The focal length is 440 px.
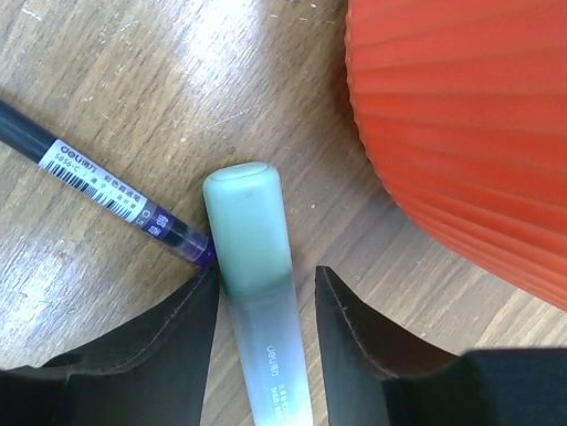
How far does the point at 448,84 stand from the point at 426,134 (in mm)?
12

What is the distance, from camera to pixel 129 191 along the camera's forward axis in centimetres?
12.9

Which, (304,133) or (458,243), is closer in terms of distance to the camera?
(458,243)

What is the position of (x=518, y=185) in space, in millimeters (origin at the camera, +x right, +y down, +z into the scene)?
(36, -4, 67)

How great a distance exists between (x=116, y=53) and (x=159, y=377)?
0.089 m

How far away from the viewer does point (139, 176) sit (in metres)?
0.133

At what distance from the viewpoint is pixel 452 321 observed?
19.1cm

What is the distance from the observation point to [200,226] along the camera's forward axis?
14.4 cm

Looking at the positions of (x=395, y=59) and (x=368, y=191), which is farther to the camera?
(x=368, y=191)

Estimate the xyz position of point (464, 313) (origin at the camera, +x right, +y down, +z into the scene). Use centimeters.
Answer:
(8.0, 4.5, 19.1)

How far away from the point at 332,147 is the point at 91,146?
0.076m

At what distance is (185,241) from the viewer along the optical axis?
14.0cm

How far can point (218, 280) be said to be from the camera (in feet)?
0.490

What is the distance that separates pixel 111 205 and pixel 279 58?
2.66 inches

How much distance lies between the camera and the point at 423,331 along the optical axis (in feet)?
0.617

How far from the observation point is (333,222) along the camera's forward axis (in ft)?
0.518

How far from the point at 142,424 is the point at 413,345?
49 millimetres

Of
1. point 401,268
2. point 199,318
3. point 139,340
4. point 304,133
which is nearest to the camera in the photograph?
point 139,340

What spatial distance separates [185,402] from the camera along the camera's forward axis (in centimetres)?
9.8

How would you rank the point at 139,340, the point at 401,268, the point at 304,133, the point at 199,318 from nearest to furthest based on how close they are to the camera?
the point at 139,340
the point at 199,318
the point at 304,133
the point at 401,268

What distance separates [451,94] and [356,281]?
0.105 meters

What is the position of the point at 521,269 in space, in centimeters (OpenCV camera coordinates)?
(4.4, 1.0, 8.0)
